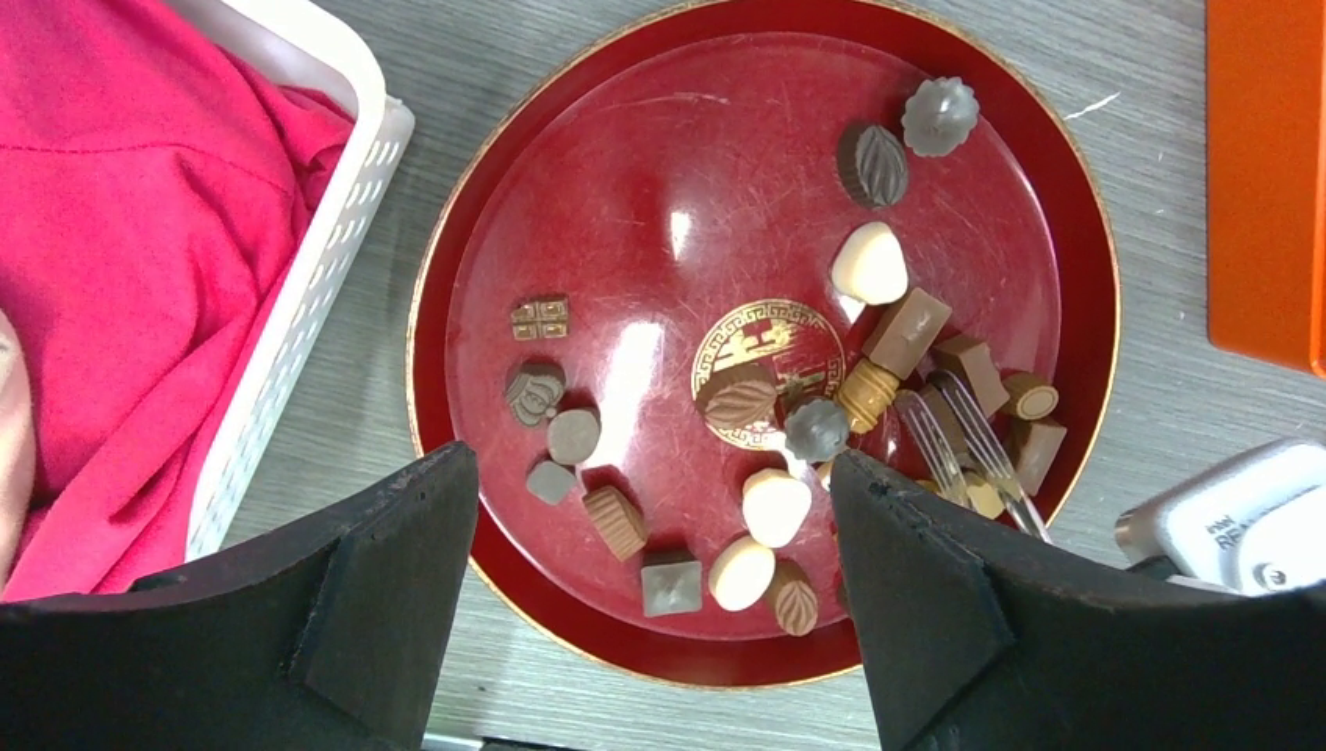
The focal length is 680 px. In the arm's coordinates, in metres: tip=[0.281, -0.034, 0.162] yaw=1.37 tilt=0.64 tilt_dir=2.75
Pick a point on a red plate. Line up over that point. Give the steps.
Red plate: at (651, 202)
Going straight down, the gripper lands at: (610, 337)
Offset right in the image: about 0.018 m
Offset up in the image: about 0.057 m
Image right, in the arm's axes = (cos(yaw), sin(yaw)) = (cos(1.37), sin(1.37)) = (0.199, 0.980)
Image up, in the arm's axes = (-sin(yaw), cos(yaw)) = (-0.980, 0.199)
Move = offset right * image right + offset up * image up = 0.018 * (0.199, 0.980) + 0.057 * (-0.980, 0.199) = (-0.052, 0.029) m
Target = tip + move = (0.281, -0.034) + (-0.052, 0.029) = (0.229, -0.005) m
Length of the move = sqrt((-0.052)^2 + 0.029^2) = 0.060 m
Lined up to begin with (within 0.02 m)? 0.060 >= 0.02, so no
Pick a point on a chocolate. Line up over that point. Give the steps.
Chocolate: at (913, 319)
Going straight down, the gripper lands at: (610, 337)
Offset right in the image: about 0.129 m
Offset up in the image: about 0.008 m
Image right, in the arm's axes = (cos(yaw), sin(yaw)) = (cos(1.37), sin(1.37)) = (0.199, 0.980)
Image up, in the arm's axes = (-sin(yaw), cos(yaw)) = (-0.980, 0.199)
Move = offset right * image right + offset up * image up = 0.129 * (0.199, 0.980) + 0.008 * (-0.980, 0.199) = (0.018, 0.128) m
Target = tip + move = (0.281, -0.034) + (0.018, 0.128) = (0.299, 0.094) m
Length of the move = sqrt(0.018^2 + 0.128^2) = 0.129 m
Lined up to begin with (within 0.02 m)? 0.129 >= 0.02, so no
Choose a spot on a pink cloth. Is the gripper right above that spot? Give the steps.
Pink cloth: at (168, 163)
Going straight down, the gripper lands at: (610, 337)
Offset right in the image: about -0.130 m
Offset up in the image: about 0.067 m
Image right, in the arm's axes = (cos(yaw), sin(yaw)) = (cos(1.37), sin(1.37)) = (0.199, 0.980)
Image up, in the arm's axes = (-sin(yaw), cos(yaw)) = (-0.980, 0.199)
Move = offset right * image right + offset up * image up = -0.130 * (0.199, 0.980) + 0.067 * (-0.980, 0.199) = (-0.092, -0.114) m
Target = tip + move = (0.281, -0.034) + (-0.092, -0.114) = (0.189, -0.148) m
Length of the move = sqrt((-0.092)^2 + (-0.114)^2) = 0.146 m
Lined up (within 0.02 m)? 0.146 >= 0.02, so no
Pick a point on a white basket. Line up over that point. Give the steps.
White basket: at (291, 39)
Going straight down, the gripper lands at: (610, 337)
Offset right in the image: about -0.086 m
Offset up in the image: about 0.098 m
Image right, in the arm's axes = (cos(yaw), sin(yaw)) = (cos(1.37), sin(1.37)) = (0.199, 0.980)
Image up, in the arm's axes = (-sin(yaw), cos(yaw)) = (-0.980, 0.199)
Move = offset right * image right + offset up * image up = -0.086 * (0.199, 0.980) + 0.098 * (-0.980, 0.199) = (-0.113, -0.065) m
Target = tip + move = (0.281, -0.034) + (-0.113, -0.065) = (0.168, -0.099) m
Length of the move = sqrt((-0.113)^2 + (-0.065)^2) = 0.130 m
Lined up to begin with (within 0.02 m)? 0.130 >= 0.02, so no
